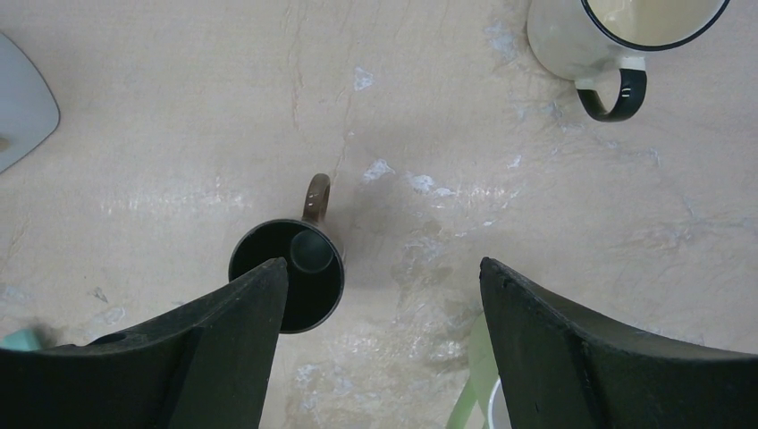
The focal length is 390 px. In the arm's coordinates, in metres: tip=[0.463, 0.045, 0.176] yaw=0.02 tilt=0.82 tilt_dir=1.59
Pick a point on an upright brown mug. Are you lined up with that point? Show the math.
Upright brown mug: pixel (313, 268)
Spot straight below the gripper: (383, 255)
Gap right in the image: about -0.054 m
Gap up in the image: about -0.010 m
Image right, in the arm's axes = (cos(yaw), sin(yaw)) = (cos(0.02), sin(0.02)) = (1.000, 0.020)
Image up, in the arm's axes = (-sin(yaw), cos(yaw)) = (-0.020, 1.000)
Move = gap right * image right + gap up * image up = -0.054 * (1.000, 0.020) + (-0.010) * (-0.020, 1.000) = (-0.054, -0.011) m
Target = tip + move = (0.463, 0.045) + (-0.054, -0.011) = (0.409, 0.034) m
Distance to move = sqrt((-0.054)^2 + (-0.011)^2) = 0.055 m
Lined up (within 0.02 m)? 0.055 >= 0.02, so no
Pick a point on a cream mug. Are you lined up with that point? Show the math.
Cream mug: pixel (581, 36)
Spot straight below the gripper: (383, 255)
Gap right in the image: about 0.117 m
Gap up in the image: about 0.134 m
Image right, in the arm's axes = (cos(yaw), sin(yaw)) = (cos(0.02), sin(0.02)) = (1.000, 0.020)
Image up, in the arm's axes = (-sin(yaw), cos(yaw)) = (-0.020, 1.000)
Move = gap right * image right + gap up * image up = 0.117 * (1.000, 0.020) + 0.134 * (-0.020, 1.000) = (0.114, 0.136) m
Target = tip + move = (0.463, 0.045) + (0.114, 0.136) = (0.577, 0.181) m
Distance to move = sqrt(0.114^2 + 0.136^2) = 0.177 m
Lined up (within 0.02 m)? 0.177 >= 0.02, so no
